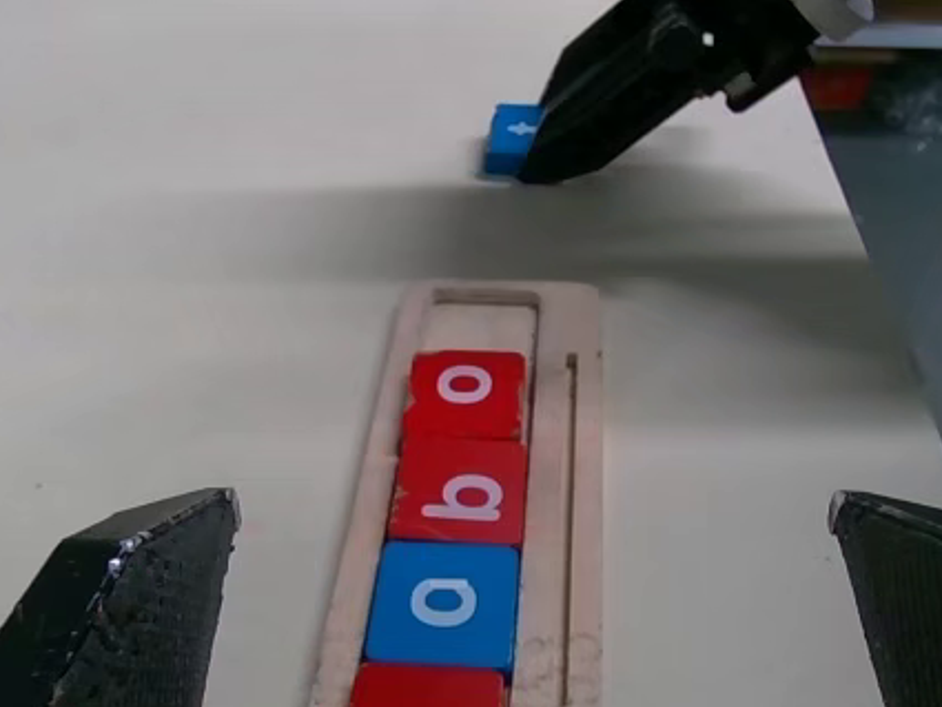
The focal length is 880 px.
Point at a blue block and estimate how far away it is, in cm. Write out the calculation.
Pixel: (444, 597)
Edge pixels: (374, 598), (516, 610)
Apparent size = sqrt((516 - 374)^2 + (610 - 598)^2) = 143 px
True size ≈ 3.1 cm
Depth = focal length * true size / apparent size = 880 * 3.1 / 143 = 19.1 cm
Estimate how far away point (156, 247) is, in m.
0.292
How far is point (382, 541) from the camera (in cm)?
20.6
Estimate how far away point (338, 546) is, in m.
0.211
